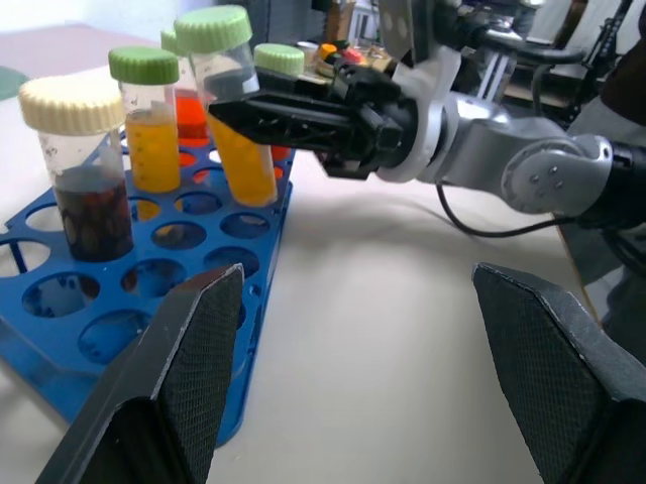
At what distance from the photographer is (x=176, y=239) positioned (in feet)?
0.755

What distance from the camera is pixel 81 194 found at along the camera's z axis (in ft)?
0.554

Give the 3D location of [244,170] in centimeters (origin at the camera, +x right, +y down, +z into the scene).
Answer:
(-4.7, -4.3, 23.8)

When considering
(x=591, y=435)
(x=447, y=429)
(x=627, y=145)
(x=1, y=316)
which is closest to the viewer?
(x=591, y=435)

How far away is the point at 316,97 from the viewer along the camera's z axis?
25.8 cm

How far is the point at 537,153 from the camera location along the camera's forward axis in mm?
251

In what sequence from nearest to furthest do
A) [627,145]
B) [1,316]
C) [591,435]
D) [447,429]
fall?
[591,435] < [1,316] < [447,429] < [627,145]

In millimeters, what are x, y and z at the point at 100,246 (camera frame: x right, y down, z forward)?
(-103, 1, 183)

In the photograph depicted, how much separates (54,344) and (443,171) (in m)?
0.239

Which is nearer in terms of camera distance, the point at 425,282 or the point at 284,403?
the point at 284,403

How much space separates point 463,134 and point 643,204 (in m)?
0.130

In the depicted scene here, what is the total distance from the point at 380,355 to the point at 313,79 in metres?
0.178

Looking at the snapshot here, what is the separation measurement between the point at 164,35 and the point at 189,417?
27.3 centimetres

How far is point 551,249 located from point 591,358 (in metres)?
0.319

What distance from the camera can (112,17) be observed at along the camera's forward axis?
81.2 centimetres

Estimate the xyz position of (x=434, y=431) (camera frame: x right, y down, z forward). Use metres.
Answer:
(0.053, 0.090, 0.189)

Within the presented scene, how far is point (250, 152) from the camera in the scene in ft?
0.758

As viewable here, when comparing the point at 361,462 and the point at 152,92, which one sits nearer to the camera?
the point at 361,462

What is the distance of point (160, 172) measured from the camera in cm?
24.6

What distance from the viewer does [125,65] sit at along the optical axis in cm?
20.6

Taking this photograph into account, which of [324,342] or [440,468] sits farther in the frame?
[324,342]

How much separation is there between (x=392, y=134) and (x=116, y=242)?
15.0 centimetres

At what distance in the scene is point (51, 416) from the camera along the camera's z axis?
169 millimetres
